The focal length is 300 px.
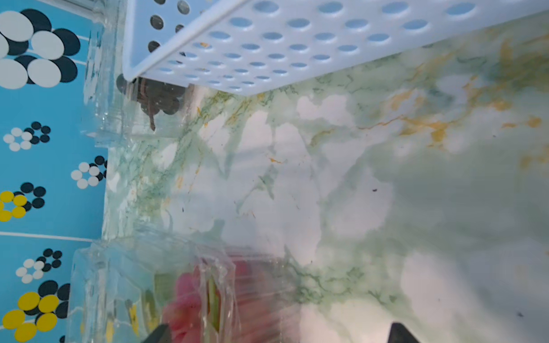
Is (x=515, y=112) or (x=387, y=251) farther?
(x=387, y=251)

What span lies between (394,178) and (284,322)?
96 mm

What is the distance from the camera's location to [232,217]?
8.85 inches

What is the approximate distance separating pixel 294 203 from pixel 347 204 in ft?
0.120

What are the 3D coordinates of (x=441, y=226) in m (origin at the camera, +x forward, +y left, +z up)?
(0.121, -0.066, -0.021)

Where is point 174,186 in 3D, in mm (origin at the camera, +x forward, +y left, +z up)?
(303, 101, -14)

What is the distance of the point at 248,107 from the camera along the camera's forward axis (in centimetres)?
22.3

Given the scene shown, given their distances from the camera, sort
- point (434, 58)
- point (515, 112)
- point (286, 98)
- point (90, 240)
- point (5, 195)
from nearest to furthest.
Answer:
point (515, 112) → point (434, 58) → point (286, 98) → point (5, 195) → point (90, 240)

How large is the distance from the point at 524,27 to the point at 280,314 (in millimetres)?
161

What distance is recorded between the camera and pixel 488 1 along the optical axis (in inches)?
3.75

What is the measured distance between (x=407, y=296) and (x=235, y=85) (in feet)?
0.470

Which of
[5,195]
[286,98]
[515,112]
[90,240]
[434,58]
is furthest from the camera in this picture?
[90,240]

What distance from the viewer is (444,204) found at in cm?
12.1

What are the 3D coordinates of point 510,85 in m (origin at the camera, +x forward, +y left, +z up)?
(0.108, -0.084, 0.029)

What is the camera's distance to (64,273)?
54.8cm

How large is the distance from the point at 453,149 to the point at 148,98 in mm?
242

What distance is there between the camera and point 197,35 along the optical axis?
0.399 ft

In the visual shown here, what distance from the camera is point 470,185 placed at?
0.115 m

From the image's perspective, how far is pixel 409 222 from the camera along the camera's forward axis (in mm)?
130

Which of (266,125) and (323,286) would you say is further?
(266,125)

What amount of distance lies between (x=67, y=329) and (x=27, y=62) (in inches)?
17.79

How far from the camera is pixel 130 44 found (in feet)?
0.588

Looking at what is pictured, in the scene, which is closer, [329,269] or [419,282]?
[419,282]
